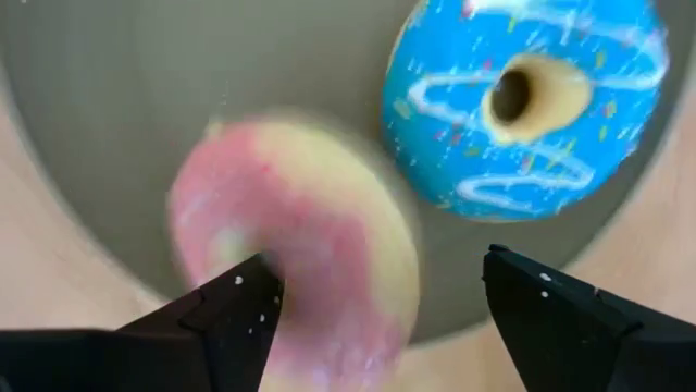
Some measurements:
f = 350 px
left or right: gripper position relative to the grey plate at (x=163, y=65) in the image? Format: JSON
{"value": "right"}
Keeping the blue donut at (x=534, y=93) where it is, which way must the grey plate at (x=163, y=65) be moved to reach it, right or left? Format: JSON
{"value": "right"}
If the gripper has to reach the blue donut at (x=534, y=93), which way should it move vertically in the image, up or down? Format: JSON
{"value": "up"}
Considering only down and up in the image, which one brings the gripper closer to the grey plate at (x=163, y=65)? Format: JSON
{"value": "up"}
